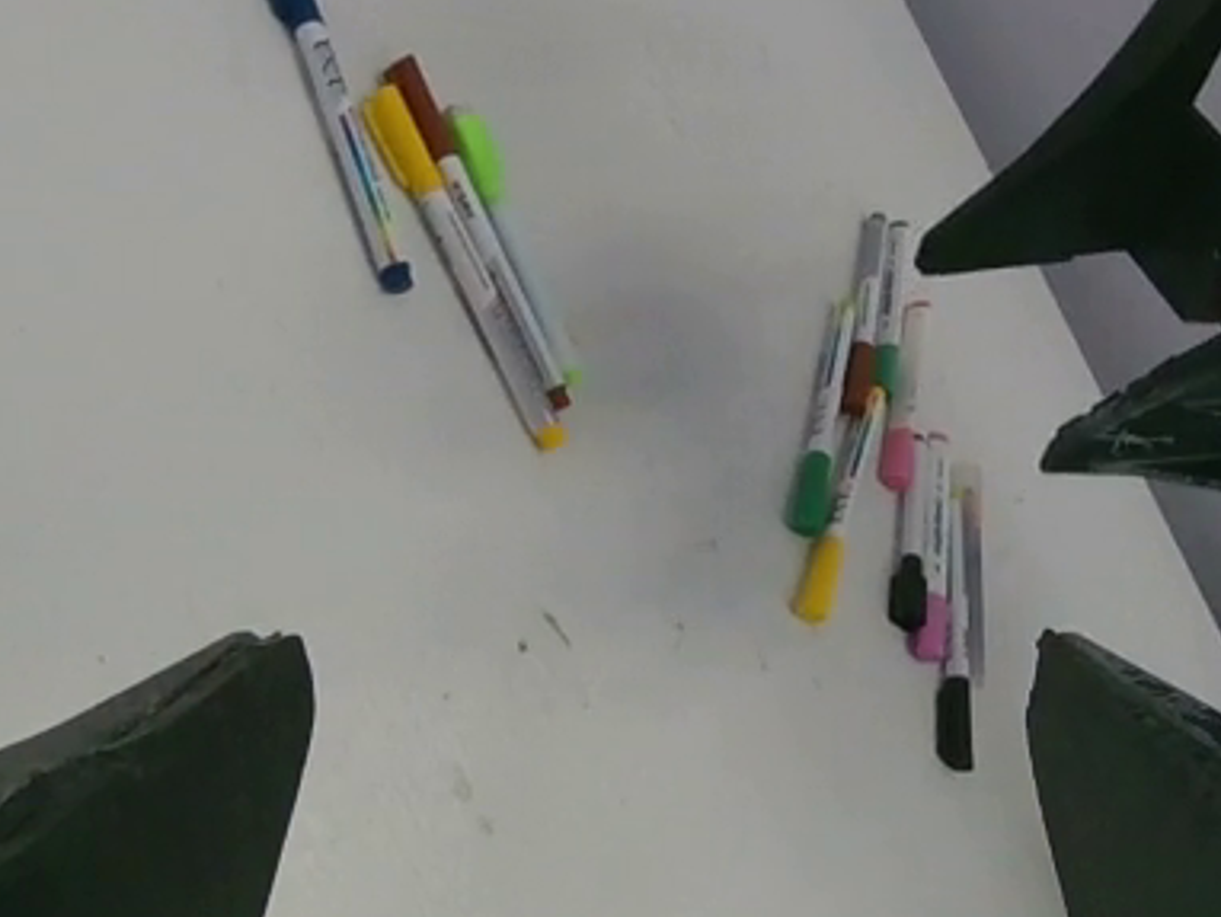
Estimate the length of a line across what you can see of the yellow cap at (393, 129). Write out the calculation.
Real size ≈ 3.9 cm
Edge pixels: (375, 92), (423, 193)
Apparent size = √((423 − 375)² + (193 − 92)²) = 112 px
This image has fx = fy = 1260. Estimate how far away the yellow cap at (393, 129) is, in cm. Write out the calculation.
Depth = focal length × real size / apparent size = 1260 × 3.9 / 112 = 43.9 cm
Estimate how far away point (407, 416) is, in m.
0.407
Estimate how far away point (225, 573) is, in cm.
34.6
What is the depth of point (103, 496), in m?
0.330
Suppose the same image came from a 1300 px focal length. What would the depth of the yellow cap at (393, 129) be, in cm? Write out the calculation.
Depth = focal length × real size / apparent size = 1300 × 3.9 / 112 = 45.3 cm
